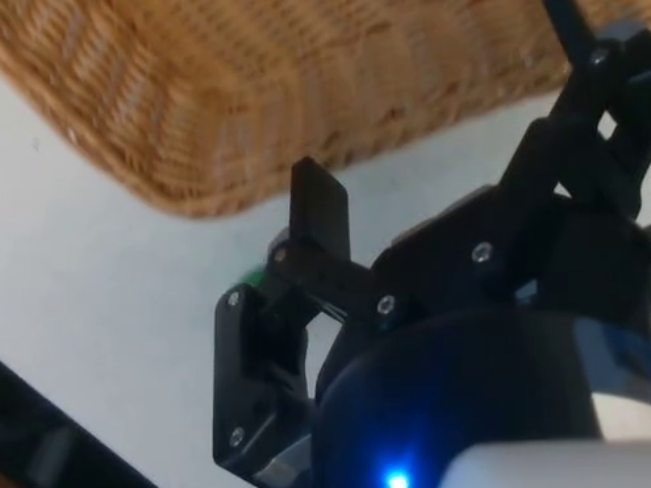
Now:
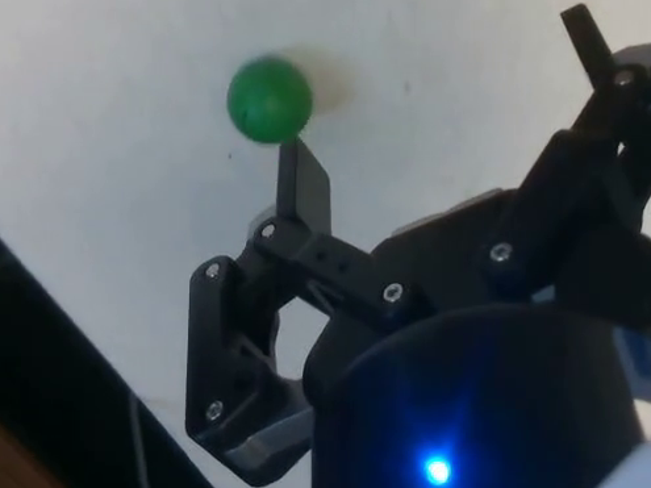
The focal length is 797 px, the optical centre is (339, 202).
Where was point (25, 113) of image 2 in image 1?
[82, 331]
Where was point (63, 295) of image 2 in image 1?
[149, 466]
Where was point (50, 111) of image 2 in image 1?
[100, 327]
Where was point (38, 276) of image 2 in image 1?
[125, 454]
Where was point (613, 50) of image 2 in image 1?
hidden
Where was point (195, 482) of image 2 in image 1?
out of view
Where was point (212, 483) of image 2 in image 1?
out of view
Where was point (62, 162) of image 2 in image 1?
[120, 364]
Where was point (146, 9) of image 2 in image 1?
[155, 245]
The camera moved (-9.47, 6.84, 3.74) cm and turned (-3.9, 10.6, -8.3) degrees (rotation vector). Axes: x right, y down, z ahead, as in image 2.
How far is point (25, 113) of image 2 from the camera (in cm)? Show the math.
Same point in image 1: (82, 331)
Lens distortion: small
Without the rotation = (82, 331) rotated by (3.9, -10.6, 8.3) degrees = (-104, 232)
Disparity in x = -104 - 25 = -129 px
Pixels from centre = -104 - 339 = -443 px
Depth = (focal length × move right - pixels from centre × move ahead) / disparity = (797 × (-9.47) - (-443) × 3.74) / (-129) = (-7547.59 - (-1656.82)) / (-129) = -5890.77 / (-129) = 45.7 cm
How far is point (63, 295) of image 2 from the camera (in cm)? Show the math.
Same point in image 1: (149, 466)
Lens distortion: small
Without the rotation = (149, 466) rotated by (3.9, -10.6, 8.3) degrees = (-45, 380)
Disparity in x = -45 - 63 = -108 px
Pixels from centre = -45 - 339 = -384 px
Depth = (focal length × move right - pixels from centre × move ahead) / disparity = (797 × (-9.47) - (-384) × 3.74) / (-108) = (-7547.59 - (-1436.16)) / (-108) = -6111.43 / (-108) = 56.6 cm
